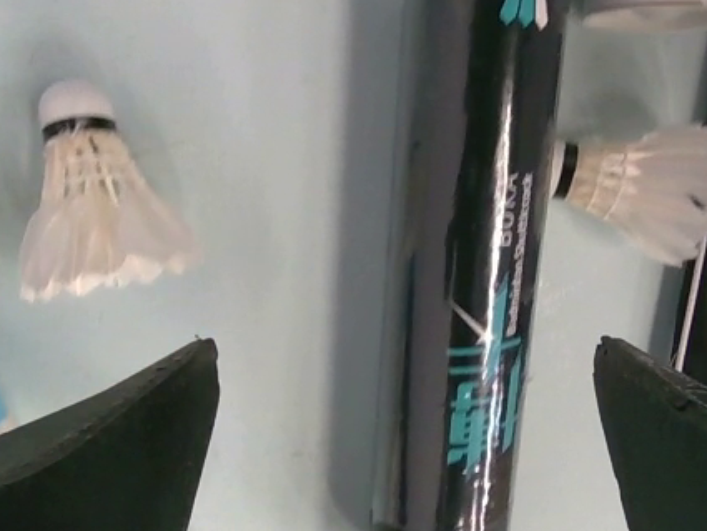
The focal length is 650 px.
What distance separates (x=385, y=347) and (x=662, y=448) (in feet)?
0.596

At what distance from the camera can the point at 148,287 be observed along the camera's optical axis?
0.961 ft

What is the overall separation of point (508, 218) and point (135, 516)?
6.89 inches

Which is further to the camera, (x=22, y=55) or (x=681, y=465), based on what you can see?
(x=22, y=55)

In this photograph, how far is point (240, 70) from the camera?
280 mm

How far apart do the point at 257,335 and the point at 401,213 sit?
9.2 centimetres

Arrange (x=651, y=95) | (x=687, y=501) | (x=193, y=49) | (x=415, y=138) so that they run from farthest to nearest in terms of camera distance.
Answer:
(x=651, y=95)
(x=193, y=49)
(x=415, y=138)
(x=687, y=501)

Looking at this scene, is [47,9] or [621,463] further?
[47,9]

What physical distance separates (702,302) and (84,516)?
1.025 ft

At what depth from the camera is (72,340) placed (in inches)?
11.51

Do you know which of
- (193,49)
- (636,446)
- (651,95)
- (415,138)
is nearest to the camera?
(636,446)

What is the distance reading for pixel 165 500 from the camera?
0.120 meters

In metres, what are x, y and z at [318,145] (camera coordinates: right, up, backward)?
(-0.015, 0.053, -0.291)

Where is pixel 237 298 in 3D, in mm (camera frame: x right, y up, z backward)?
(-52, -15, -299)

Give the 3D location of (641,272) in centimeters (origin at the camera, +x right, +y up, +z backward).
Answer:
(15.0, -0.3, -32.6)

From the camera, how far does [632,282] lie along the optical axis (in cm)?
32.7

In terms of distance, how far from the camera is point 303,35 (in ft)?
0.922

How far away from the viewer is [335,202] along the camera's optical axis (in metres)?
0.297

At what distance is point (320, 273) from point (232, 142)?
70 millimetres

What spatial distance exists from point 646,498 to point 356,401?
21.3 cm

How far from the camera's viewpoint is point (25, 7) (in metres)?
0.264

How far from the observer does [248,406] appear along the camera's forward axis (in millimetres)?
310
